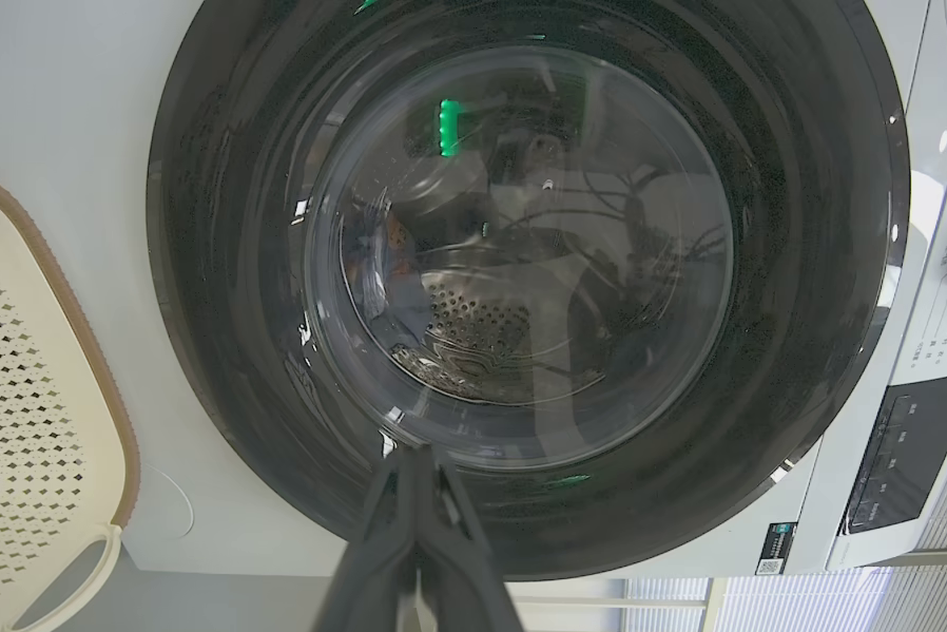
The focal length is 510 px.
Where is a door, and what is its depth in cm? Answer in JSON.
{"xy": [232, 347], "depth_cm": 36.0}
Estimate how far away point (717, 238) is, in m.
0.318
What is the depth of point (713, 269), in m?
0.326
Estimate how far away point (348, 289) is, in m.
0.386
